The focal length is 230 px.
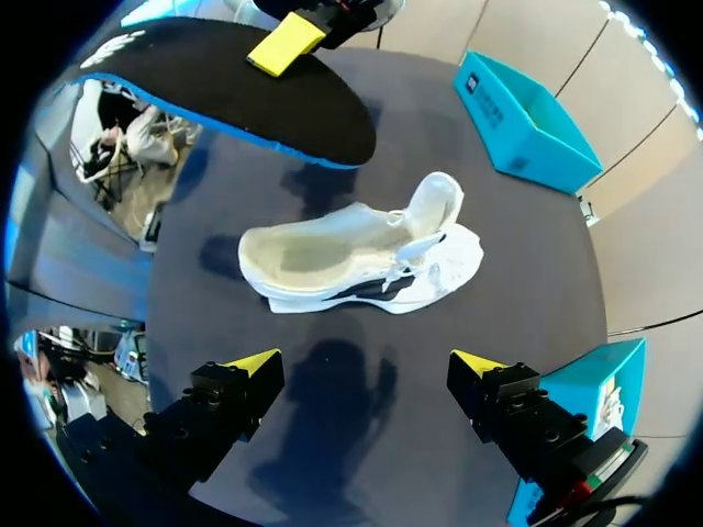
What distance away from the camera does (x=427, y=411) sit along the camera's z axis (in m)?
0.26

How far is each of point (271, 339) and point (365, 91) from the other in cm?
54.4

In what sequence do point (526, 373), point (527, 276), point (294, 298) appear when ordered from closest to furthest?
point (526, 373) < point (294, 298) < point (527, 276)

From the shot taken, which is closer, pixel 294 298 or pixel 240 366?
pixel 240 366

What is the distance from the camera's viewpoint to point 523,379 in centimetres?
6.5

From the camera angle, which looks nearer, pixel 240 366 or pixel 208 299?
pixel 240 366

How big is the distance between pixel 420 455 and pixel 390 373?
0.452 ft

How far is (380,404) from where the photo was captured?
10.17 inches

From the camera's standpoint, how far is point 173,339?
243 millimetres

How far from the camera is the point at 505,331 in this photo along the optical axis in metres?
0.30

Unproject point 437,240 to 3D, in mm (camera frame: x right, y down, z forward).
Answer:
(49, -20, 154)

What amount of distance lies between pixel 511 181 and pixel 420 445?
0.51m

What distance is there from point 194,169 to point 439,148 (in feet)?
1.57

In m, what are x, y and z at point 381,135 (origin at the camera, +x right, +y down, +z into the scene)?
(0.028, -0.252, 0.380)

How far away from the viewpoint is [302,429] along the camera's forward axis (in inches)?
9.34

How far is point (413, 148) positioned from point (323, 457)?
515 millimetres

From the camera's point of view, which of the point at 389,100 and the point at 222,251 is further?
the point at 389,100

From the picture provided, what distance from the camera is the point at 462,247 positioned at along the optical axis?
264 millimetres

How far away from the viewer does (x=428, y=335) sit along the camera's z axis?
0.952 feet

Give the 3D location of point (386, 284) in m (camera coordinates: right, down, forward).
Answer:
(0.020, 0.015, 0.239)

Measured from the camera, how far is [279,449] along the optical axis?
22.3 cm

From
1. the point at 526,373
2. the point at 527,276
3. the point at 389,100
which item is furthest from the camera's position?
the point at 389,100

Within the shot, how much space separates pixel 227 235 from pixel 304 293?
0.19m
